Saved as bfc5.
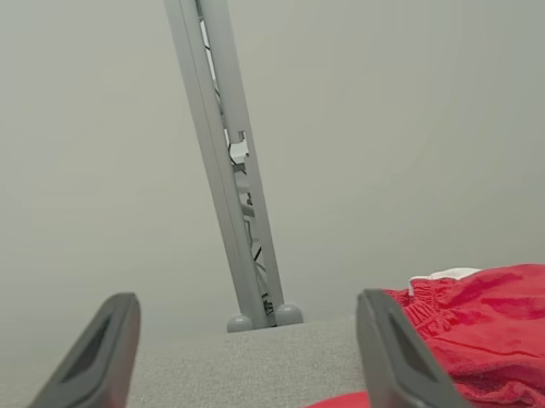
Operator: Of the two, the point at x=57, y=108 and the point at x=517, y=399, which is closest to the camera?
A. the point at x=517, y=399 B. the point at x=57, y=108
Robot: A
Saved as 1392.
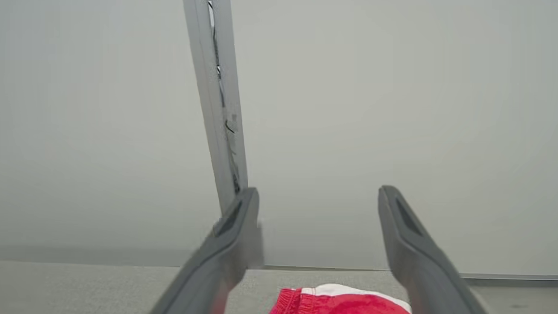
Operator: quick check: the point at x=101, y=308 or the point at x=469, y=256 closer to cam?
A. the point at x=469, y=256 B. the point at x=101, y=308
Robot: B
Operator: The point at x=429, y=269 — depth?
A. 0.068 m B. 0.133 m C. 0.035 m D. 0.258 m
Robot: A
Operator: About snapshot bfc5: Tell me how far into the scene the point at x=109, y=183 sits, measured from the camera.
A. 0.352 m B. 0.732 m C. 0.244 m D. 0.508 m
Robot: B
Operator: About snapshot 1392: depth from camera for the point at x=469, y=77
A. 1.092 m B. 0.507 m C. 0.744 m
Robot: B
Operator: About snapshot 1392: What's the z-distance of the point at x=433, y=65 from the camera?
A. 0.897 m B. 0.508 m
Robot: B
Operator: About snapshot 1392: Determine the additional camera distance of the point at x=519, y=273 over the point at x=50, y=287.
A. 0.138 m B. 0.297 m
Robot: B
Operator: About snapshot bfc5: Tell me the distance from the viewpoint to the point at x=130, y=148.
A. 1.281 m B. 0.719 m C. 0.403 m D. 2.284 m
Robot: B
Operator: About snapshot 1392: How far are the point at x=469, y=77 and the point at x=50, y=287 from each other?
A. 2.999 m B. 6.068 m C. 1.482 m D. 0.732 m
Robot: D
